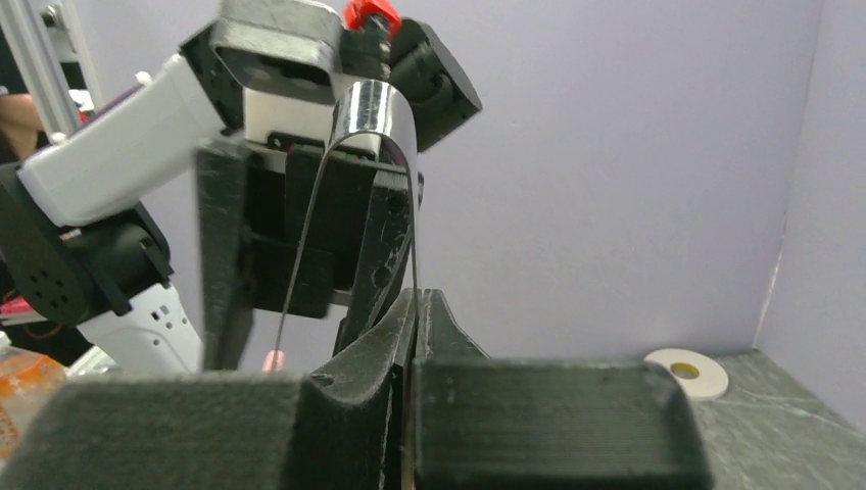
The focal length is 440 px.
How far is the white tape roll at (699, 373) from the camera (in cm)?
68.4
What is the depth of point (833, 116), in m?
0.590
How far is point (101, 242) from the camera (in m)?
0.360
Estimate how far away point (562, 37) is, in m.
0.590
